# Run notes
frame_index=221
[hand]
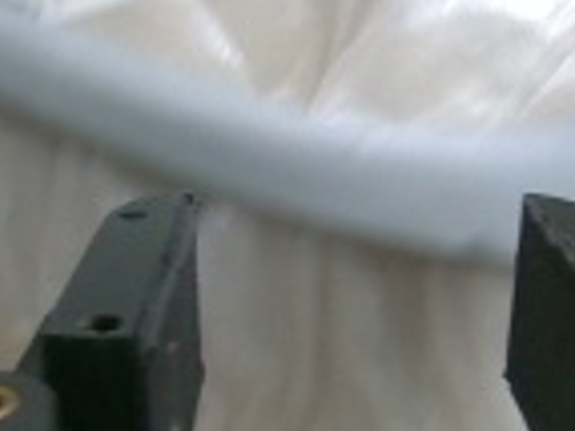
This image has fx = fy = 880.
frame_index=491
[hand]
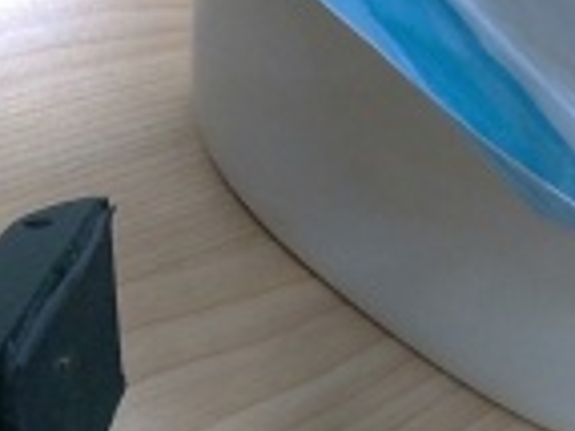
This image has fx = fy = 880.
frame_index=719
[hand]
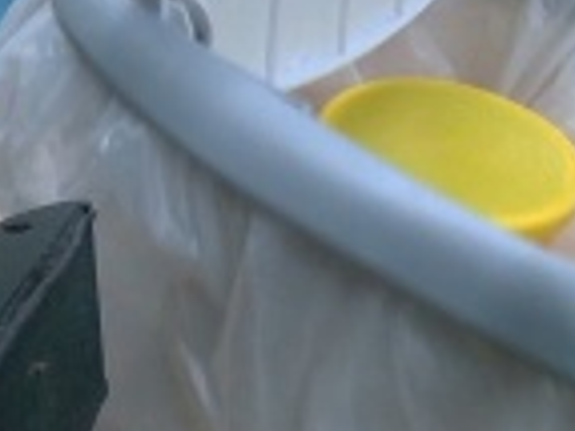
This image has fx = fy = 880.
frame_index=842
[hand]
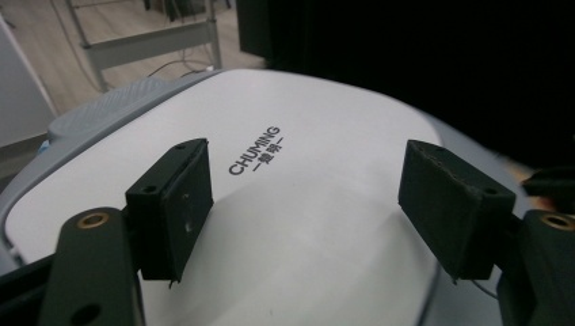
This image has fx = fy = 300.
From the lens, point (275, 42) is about 1860 mm away.
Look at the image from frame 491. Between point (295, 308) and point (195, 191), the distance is 43 mm.
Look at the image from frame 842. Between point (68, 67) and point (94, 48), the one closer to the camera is point (94, 48).
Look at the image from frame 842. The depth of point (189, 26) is 1771 mm.
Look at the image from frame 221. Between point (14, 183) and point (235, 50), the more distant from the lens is point (235, 50).
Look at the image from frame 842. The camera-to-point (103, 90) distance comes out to 1644 mm.
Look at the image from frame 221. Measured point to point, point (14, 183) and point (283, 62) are 171 mm apart.
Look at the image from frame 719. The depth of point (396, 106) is 244 mm.
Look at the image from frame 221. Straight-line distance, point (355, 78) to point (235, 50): 41 mm.
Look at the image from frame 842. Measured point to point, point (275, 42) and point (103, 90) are 1045 mm apart.
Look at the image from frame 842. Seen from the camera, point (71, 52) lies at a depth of 2350 mm.
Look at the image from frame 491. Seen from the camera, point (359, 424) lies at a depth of 190 mm.
